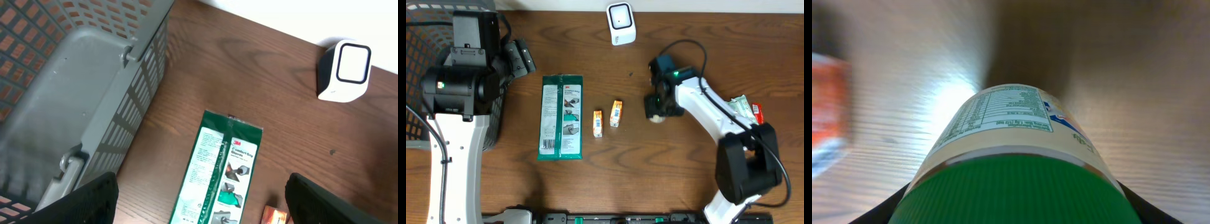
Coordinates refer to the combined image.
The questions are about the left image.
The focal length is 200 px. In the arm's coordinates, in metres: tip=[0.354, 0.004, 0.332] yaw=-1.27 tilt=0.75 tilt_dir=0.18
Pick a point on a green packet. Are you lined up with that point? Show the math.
Green packet: pixel (219, 171)
Going straight down, the gripper lands at: (180, 173)
Error right in the image ≈ 0.079 m
Error up in the image ≈ 0.006 m
Image right, in the arm's axes = (cos(yaw), sin(yaw)) = (cos(-1.27), sin(-1.27)) = (0.296, -0.955)
Image up, in the arm's axes = (-sin(yaw), cos(yaw)) = (0.955, 0.296)
Move = error right × image right + error up × image up = 0.079 × (0.296, -0.955) + 0.006 × (0.955, 0.296) = (0.029, -0.074) m
Target = tip + move = (0.354, 0.004) + (0.029, -0.074) = (0.383, -0.070) m
Length of the move = √(0.029² + (-0.074)²) = 0.079 m
Lined up (within 0.02 m)? 0.079 ≥ 0.02, so no
